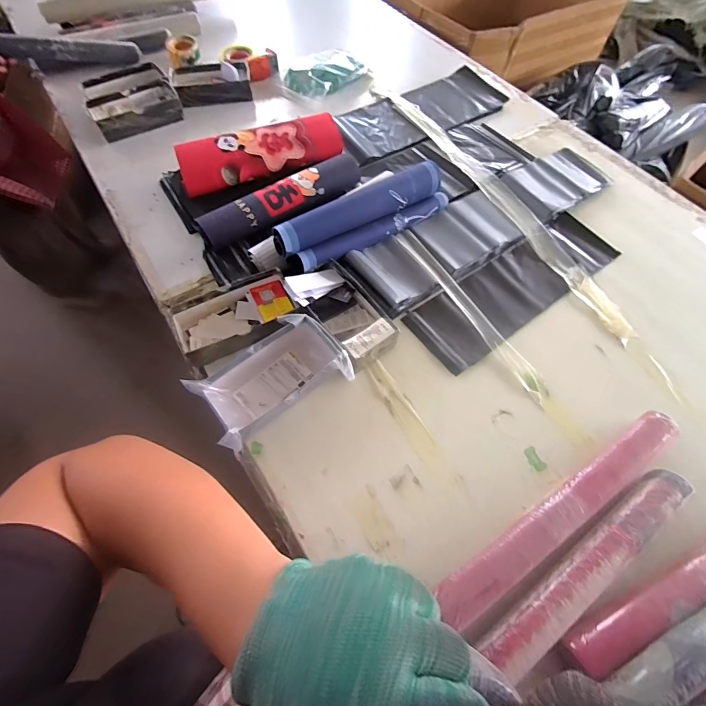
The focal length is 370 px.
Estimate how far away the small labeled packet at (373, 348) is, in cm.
65.5
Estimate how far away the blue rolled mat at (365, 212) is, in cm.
74.1
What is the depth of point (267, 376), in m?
0.589
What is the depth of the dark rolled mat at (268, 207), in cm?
81.5
